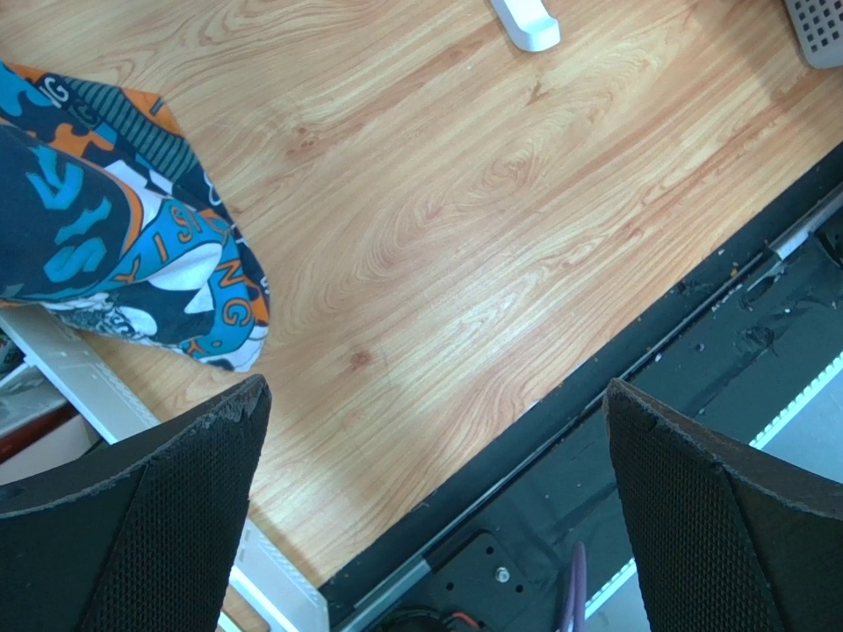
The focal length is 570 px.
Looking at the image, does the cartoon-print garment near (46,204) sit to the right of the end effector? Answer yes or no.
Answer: no
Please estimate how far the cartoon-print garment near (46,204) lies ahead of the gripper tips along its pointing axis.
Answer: 82 mm from the fingertips.
